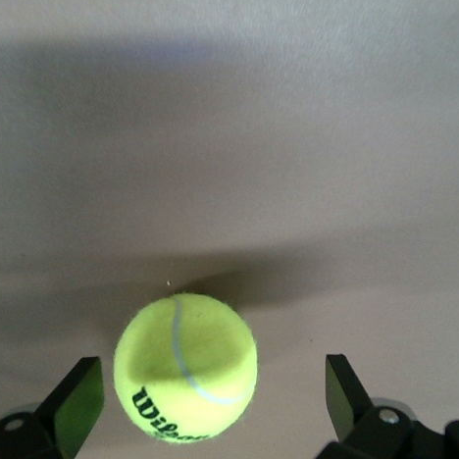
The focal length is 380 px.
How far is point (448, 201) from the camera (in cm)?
19.6
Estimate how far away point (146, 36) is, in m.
0.15
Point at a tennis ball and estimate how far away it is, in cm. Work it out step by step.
Pixel: (185, 353)
Endpoints: (114, 368), (256, 368)
Size in pixels = 256 - 114 = 142 px
Actual size: about 6.3 cm
Depth = focal length * actual size / size in pixels = 380 * 6.3 / 142 = 16.9 cm
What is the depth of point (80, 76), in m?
0.15
